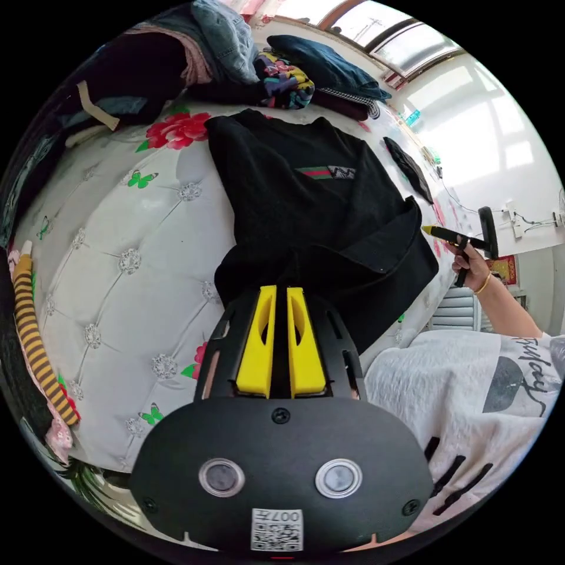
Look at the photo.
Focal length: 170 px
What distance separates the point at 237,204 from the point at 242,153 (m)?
about 0.076 m

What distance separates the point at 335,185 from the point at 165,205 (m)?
about 0.292 m

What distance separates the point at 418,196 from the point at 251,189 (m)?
about 0.713 m

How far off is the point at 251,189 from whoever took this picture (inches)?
about 7.6 in

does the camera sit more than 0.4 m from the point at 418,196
yes

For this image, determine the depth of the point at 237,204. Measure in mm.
about 197 mm

